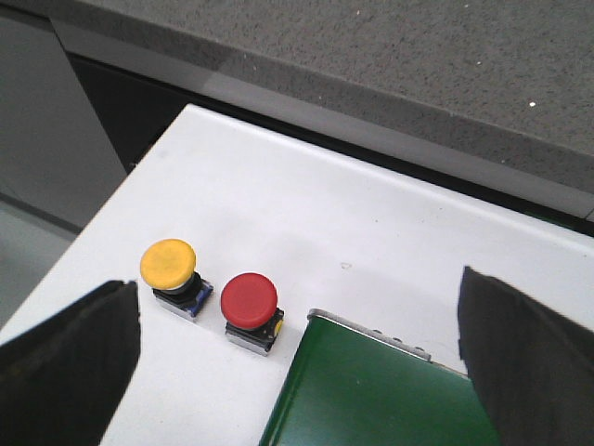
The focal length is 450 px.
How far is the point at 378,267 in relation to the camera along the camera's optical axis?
39.2 cm

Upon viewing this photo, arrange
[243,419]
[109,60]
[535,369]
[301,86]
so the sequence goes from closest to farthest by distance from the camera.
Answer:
[535,369], [243,419], [301,86], [109,60]

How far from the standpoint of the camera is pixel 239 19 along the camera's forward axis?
437 millimetres

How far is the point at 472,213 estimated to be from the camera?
0.425 metres

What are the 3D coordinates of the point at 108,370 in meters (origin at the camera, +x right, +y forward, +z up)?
(-0.034, 0.083, -0.030)

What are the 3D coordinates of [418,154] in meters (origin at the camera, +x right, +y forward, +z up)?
(0.114, 0.432, 0.045)

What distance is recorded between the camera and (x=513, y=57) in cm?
40.4

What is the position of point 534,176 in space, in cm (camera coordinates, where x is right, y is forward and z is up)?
(20.1, 39.0, 2.2)

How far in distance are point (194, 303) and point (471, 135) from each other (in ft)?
0.851

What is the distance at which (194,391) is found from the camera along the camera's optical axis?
0.337 m

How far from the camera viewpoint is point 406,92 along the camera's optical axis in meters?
0.379

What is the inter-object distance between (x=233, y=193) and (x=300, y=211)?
0.067 metres

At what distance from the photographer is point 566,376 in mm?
69

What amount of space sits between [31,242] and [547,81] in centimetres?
126.0

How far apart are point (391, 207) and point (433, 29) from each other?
17.1 cm

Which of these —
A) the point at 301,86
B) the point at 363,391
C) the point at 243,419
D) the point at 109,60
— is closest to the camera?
the point at 363,391

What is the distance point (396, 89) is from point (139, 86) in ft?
1.025

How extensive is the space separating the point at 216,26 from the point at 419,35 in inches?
7.45

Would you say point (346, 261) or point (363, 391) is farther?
point (346, 261)

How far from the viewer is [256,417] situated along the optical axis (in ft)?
1.074

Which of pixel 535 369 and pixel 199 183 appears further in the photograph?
pixel 199 183

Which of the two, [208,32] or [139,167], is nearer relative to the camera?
[208,32]

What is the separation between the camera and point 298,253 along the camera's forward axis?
1.311ft
